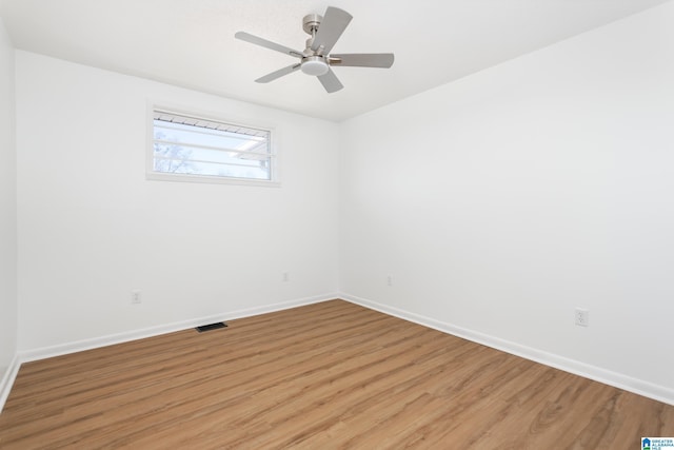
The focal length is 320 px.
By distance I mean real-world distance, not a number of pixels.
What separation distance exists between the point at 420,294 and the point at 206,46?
10.1 feet

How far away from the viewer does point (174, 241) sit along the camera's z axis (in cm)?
332

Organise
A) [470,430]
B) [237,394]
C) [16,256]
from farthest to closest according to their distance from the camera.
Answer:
[16,256] → [237,394] → [470,430]

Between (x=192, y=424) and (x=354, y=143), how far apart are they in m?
3.59

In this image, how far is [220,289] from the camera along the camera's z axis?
3617 mm

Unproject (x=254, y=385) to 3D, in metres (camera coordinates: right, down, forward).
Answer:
(-0.57, 1.11, 2.24)

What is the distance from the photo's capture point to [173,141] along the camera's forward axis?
11.0 feet

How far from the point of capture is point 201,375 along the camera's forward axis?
2.38 m

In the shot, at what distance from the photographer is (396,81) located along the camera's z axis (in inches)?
126

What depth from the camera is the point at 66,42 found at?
2.48 m

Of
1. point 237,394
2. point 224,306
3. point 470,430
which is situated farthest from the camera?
point 224,306

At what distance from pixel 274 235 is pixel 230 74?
73.6 inches

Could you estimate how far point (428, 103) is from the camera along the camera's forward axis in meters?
3.46

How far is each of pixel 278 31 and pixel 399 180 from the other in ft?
6.80

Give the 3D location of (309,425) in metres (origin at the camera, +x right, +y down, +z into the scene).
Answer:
(-0.16, 1.12, 1.80)

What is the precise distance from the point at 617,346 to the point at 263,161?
3791 millimetres

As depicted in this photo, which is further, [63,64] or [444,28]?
[63,64]

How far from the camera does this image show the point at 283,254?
414 cm

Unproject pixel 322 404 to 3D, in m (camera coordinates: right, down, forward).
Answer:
(-0.09, 1.11, 2.00)

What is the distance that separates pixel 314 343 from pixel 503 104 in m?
2.72

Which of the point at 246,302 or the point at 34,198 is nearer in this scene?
the point at 34,198

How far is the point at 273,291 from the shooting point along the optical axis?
4.04 metres

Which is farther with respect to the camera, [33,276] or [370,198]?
[370,198]
